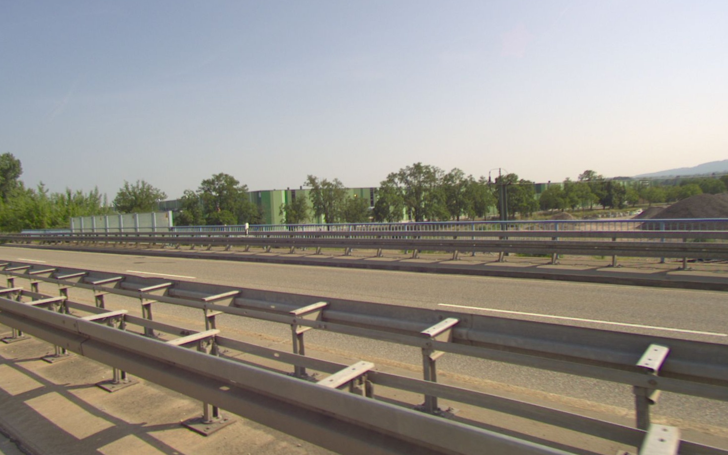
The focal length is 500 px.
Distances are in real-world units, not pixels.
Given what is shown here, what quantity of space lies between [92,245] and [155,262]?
13.5 m

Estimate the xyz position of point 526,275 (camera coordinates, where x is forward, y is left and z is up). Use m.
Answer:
(12.35, -3.88, -1.13)

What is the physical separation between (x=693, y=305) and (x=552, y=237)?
4226mm

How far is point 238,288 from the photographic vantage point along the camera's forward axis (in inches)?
458

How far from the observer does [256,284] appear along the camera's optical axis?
1220cm

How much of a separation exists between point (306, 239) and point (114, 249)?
15.2m

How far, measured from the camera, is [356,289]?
11.3 m

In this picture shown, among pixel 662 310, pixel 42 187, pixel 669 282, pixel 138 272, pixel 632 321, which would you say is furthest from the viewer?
pixel 42 187

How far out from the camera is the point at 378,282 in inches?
483

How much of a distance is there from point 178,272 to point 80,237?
21.2 m

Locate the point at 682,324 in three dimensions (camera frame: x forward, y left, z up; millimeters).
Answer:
(7316, -4363, -1296)

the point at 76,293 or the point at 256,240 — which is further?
the point at 256,240

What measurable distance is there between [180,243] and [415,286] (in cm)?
1468

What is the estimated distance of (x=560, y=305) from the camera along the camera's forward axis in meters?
8.87

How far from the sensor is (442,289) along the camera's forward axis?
35.8 ft

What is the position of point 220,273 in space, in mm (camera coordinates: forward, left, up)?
(14874, 4404, -1385)

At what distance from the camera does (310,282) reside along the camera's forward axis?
41.2 ft

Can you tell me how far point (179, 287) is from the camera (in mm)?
11885

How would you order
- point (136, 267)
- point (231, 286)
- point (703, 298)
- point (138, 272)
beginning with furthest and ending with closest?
point (136, 267) > point (138, 272) > point (231, 286) > point (703, 298)

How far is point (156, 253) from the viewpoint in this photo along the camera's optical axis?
23.1 metres

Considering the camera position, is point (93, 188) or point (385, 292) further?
point (93, 188)

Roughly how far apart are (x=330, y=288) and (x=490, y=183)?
2294 centimetres
